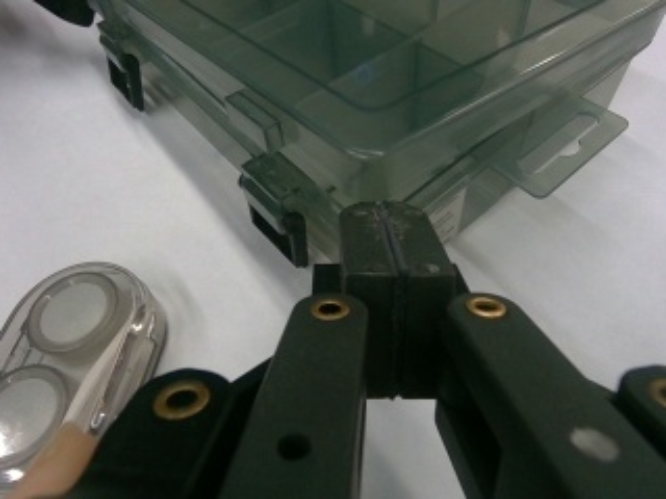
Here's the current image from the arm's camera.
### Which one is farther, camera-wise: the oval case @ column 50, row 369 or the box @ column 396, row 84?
the box

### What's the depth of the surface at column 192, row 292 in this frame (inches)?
5.9 in

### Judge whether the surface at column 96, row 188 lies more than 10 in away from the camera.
no

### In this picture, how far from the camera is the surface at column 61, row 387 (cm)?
11.9 cm

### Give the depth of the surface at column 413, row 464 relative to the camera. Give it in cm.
11.4 cm

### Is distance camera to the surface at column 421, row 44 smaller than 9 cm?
no

